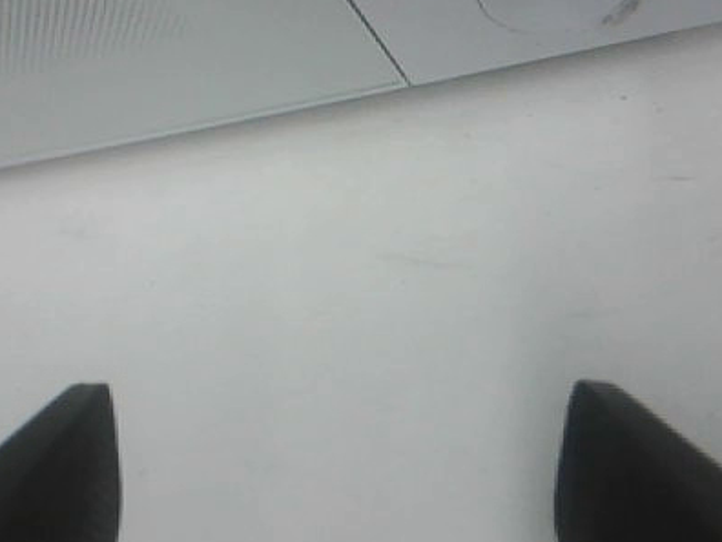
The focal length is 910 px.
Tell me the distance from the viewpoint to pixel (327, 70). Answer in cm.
24.7 centimetres
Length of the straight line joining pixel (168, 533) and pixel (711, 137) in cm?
17.6 centimetres
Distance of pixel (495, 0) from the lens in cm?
21.4 centimetres
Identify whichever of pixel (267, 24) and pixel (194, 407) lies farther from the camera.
Pixel (194, 407)
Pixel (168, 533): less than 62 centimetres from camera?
Yes
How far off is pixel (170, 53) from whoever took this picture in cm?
24.2 centimetres
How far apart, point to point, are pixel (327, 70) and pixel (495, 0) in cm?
5.3 centimetres
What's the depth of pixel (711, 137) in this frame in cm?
23.1 centimetres
